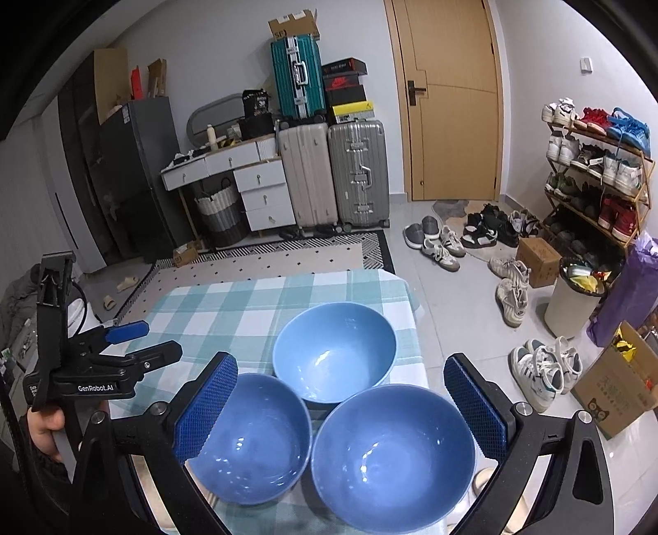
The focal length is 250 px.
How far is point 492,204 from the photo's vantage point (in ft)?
7.140

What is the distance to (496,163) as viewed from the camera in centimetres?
199.5

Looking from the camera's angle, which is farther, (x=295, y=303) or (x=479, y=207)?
(x=479, y=207)

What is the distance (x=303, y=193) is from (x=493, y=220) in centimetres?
144.7

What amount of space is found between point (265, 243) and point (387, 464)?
6.437ft

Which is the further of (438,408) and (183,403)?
(438,408)

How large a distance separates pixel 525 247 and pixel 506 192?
136.1cm

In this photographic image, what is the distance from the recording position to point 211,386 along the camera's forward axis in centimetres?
8.8

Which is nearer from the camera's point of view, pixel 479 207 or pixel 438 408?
pixel 438 408

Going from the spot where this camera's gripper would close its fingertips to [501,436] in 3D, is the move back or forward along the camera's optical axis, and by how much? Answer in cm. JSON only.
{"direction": "back", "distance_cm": 6.8}

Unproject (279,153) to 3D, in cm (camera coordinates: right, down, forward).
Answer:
(-44.5, -93.9, 159.8)

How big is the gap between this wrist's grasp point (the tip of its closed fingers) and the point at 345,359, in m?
0.332

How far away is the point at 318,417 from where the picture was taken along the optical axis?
1.162 ft

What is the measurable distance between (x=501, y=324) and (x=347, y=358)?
0.984 metres

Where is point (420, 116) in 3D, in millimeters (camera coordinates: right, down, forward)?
(699, -1502, 1807)

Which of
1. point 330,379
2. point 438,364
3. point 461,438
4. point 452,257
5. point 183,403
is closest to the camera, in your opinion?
point 183,403

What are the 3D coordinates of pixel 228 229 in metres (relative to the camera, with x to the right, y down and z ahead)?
(-0.982, -0.476, 1.996)

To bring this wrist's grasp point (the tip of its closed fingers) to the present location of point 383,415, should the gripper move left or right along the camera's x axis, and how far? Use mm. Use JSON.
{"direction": "right", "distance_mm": 55}

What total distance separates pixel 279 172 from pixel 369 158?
652 mm

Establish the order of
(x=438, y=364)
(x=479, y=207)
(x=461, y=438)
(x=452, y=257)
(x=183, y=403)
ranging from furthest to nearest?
1. (x=479, y=207)
2. (x=452, y=257)
3. (x=438, y=364)
4. (x=461, y=438)
5. (x=183, y=403)

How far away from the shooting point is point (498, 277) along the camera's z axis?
130.9 centimetres

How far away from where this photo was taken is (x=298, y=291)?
62.4cm

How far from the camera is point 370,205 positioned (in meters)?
1.812

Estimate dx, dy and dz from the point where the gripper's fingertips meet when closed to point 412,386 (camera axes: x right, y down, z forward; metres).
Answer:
(0.087, 0.091, 0.160)

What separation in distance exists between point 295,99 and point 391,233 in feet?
4.006

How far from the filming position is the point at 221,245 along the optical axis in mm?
2064

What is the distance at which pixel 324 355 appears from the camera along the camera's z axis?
0.450 m
